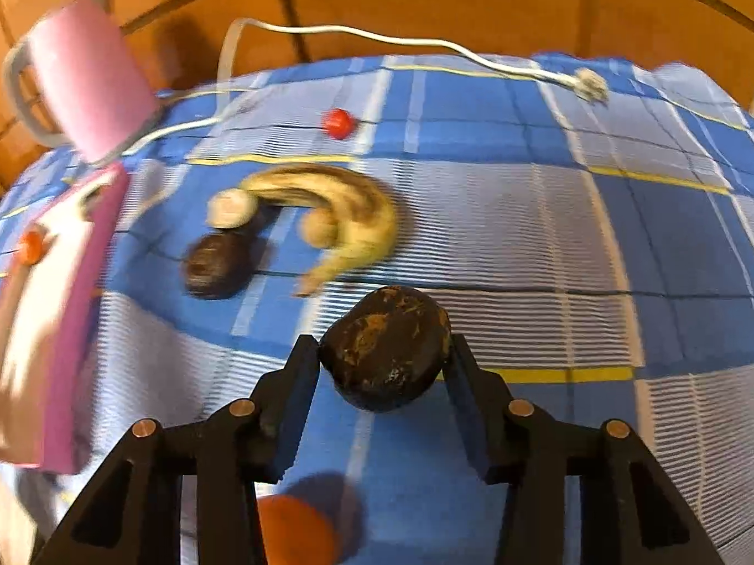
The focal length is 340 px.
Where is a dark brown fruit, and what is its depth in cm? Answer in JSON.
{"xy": [385, 350], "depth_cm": 10.3}
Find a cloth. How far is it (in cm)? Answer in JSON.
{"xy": [631, 256], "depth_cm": 16.7}
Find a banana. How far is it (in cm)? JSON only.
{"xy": [364, 211], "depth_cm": 18.5}
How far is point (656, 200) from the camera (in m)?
0.19
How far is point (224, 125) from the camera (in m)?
0.32
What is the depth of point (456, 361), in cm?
10.3
